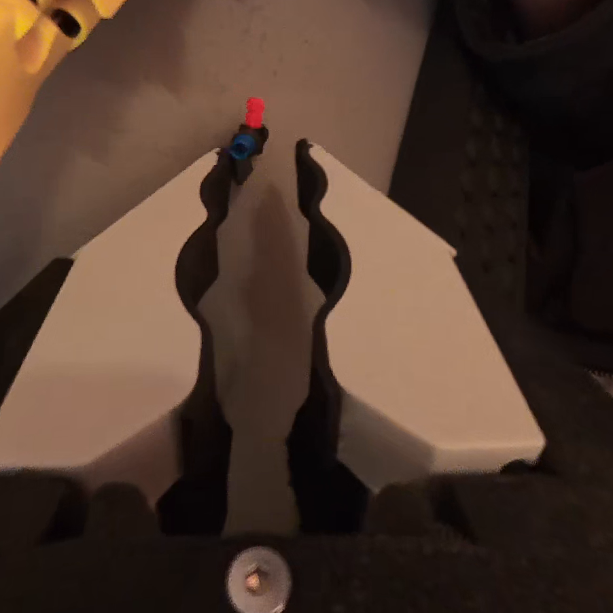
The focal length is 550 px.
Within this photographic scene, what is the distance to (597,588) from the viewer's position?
6.1cm

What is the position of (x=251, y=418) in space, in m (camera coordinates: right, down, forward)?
(-0.016, 0.029, 0.159)

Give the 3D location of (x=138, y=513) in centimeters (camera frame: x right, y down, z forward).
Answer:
(-1.8, 2.1, 6.2)

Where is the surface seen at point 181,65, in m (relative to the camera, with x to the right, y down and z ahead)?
(-0.037, -0.071, 0.147)

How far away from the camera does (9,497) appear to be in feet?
0.207

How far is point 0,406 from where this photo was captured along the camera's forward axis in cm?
7.1

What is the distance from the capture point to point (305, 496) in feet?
0.562

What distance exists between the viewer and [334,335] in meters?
0.083

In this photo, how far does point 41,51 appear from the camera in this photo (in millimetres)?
75

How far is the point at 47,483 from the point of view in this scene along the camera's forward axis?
0.065m

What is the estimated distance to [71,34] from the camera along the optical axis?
8.5 cm

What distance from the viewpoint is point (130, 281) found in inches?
3.48
